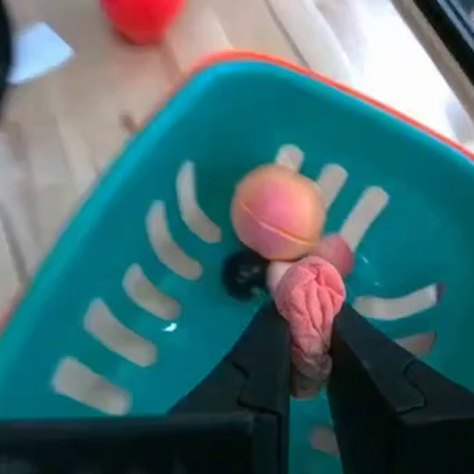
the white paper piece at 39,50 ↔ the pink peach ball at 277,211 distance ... 0.202 m.
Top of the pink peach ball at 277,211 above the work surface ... 0.048 m.
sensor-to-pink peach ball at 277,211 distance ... 0.232 m.
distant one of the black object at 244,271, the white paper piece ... The white paper piece.
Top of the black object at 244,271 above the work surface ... 0.021 m.
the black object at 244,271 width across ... 0.024 m.
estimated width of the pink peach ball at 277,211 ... 0.052 m.
